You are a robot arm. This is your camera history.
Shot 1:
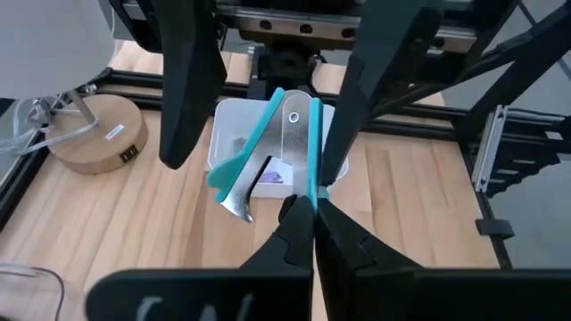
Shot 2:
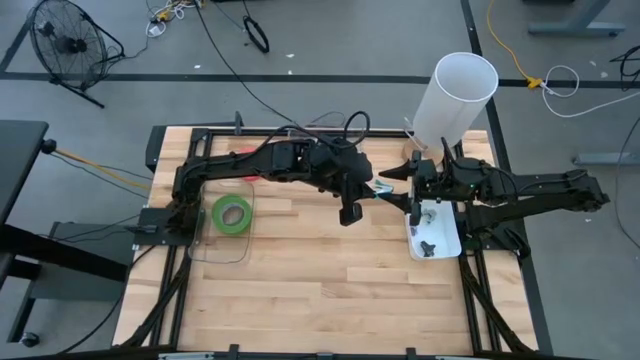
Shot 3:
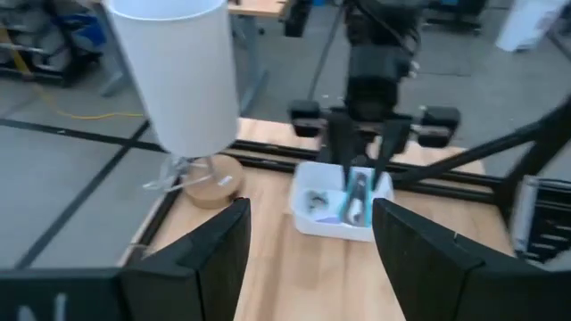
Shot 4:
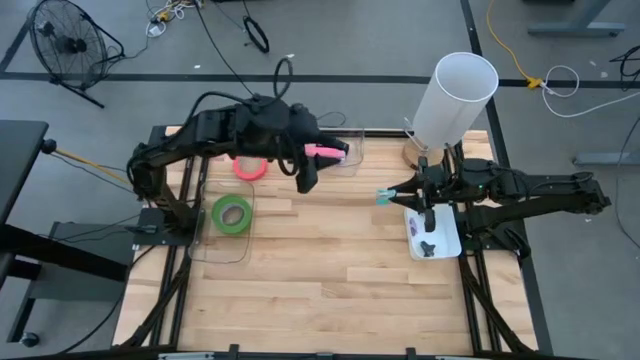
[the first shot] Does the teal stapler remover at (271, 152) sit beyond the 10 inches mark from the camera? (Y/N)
N
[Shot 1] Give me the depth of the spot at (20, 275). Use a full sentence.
Along the camera's viewing axis, the spot at (20, 275) is 14.4 inches out.
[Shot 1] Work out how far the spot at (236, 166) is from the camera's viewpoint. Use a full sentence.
From where the picture was taken, the spot at (236, 166) is about 5.0 inches away.
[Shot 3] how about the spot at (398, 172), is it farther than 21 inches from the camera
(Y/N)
Y
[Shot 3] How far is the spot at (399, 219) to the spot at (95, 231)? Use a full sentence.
Measured point to point, the spot at (399, 219) and the spot at (95, 231) are 72.9 inches apart.
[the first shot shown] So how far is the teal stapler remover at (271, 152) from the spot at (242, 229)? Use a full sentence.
Measured in 3D, the distance from the teal stapler remover at (271, 152) to the spot at (242, 229) is 13.0 inches.
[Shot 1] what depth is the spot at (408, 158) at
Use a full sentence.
The spot at (408, 158) appears at a camera distance of 21.1 inches.
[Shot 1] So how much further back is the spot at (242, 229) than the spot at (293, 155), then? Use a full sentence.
The spot at (242, 229) sits deeper in the scene than the spot at (293, 155), by 12.3 inches.
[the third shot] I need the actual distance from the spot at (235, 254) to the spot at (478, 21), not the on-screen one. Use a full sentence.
A straight line from the spot at (235, 254) to the spot at (478, 21) would be 176.2 inches long.
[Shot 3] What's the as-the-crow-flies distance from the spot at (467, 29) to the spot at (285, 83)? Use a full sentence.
In the real scene, the spot at (467, 29) and the spot at (285, 83) are separated by 101.7 inches, point to point.
